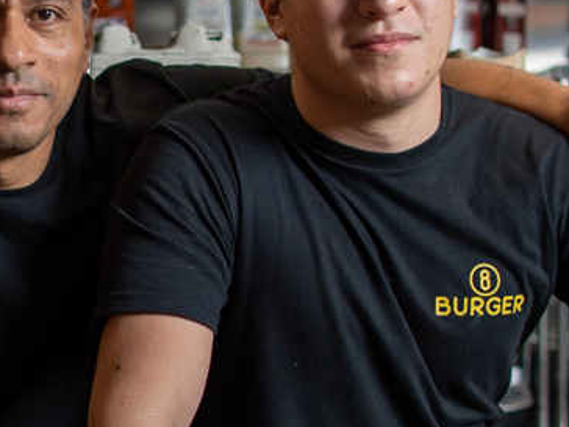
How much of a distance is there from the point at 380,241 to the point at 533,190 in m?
0.19

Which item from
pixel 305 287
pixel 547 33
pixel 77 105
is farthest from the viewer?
pixel 547 33

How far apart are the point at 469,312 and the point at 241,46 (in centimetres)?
131

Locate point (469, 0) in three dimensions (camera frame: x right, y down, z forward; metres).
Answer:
(0.57, -0.65, 3.80)

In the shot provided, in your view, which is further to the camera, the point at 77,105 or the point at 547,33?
the point at 547,33

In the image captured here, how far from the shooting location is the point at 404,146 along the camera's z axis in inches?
53.3

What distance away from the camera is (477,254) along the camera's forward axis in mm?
1341

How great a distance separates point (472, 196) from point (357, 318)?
7.6 inches

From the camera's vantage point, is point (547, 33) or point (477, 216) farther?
point (547, 33)

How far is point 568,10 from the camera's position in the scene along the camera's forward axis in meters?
4.33

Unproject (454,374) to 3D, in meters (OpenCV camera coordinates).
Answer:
(0.19, 0.18, 1.34)

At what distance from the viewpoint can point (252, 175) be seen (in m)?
1.31

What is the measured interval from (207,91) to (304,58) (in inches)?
14.7

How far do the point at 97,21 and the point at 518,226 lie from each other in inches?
62.3

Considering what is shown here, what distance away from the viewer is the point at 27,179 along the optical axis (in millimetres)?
1465

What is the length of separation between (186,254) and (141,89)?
52cm

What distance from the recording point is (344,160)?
133 cm

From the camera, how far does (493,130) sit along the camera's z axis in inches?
55.6

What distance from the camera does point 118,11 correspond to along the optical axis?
2.94 metres

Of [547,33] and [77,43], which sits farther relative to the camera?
[547,33]

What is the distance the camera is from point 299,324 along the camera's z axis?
1.29m

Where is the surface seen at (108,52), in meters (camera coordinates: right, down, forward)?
(-0.33, -0.30, 2.30)

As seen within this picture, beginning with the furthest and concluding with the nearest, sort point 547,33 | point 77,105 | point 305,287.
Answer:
point 547,33, point 77,105, point 305,287
